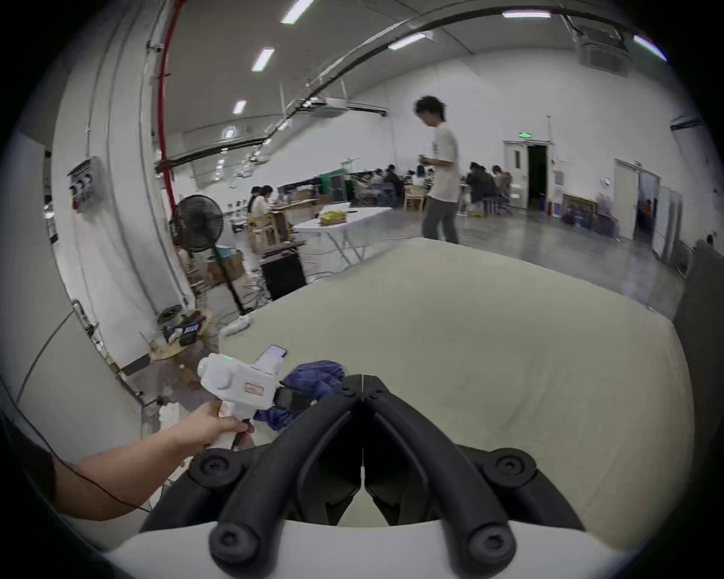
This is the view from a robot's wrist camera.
(1) Which is nearest the camera out of the point at x=378, y=354 and the point at x=390, y=203?
Solution: The point at x=378, y=354 sits closer.
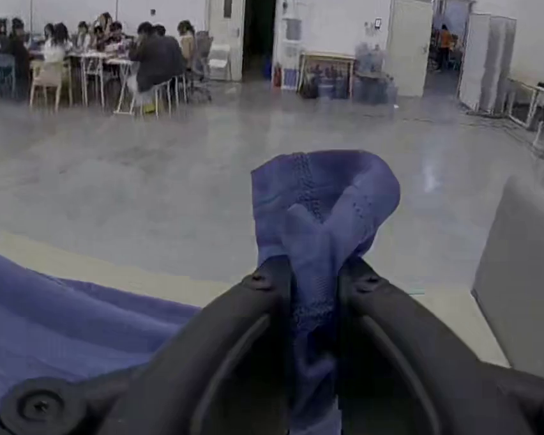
(2) Which is nearest the camera out of the point at x=490, y=300 and the point at x=456, y=17?
Solution: The point at x=490, y=300 sits closer.
